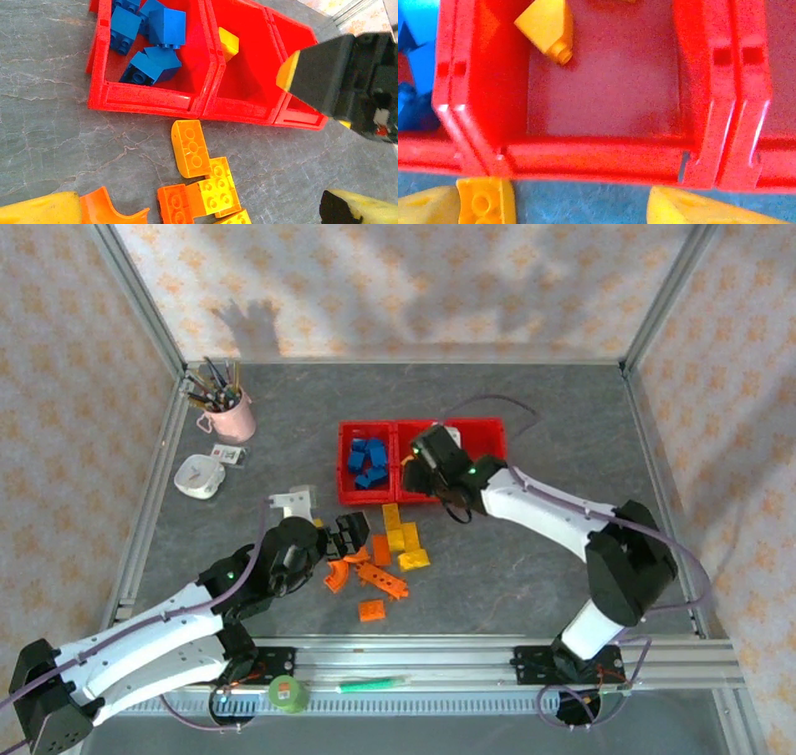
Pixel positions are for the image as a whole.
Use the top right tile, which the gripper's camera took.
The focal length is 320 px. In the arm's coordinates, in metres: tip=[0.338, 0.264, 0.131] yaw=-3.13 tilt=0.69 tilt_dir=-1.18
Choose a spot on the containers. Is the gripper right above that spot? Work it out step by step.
Containers: pixel (582, 151)
Spot straight below the gripper: (596, 174)
Gap right in the image ≈ -0.006 m
Gap up in the image ≈ 0.012 m
Image right, in the arm's axes = (cos(yaw), sin(yaw)) = (cos(-3.13), sin(-3.13)) = (-1.000, -0.012)
Image up, in the arm's axes = (-sin(yaw), cos(yaw)) = (0.012, -1.000)
Move = gap right × image right + gap up × image up = -0.006 × (-1.000, -0.012) + 0.012 × (0.012, -1.000) = (0.006, -0.012) m
New position = tip + move = (0.338, 0.264) + (0.006, -0.012) = (0.344, 0.252) m
Distance to move = √(0.006² + (-0.012)²) = 0.013 m
Lined up (within 0.02 m)? 0.013 < 0.02, so yes
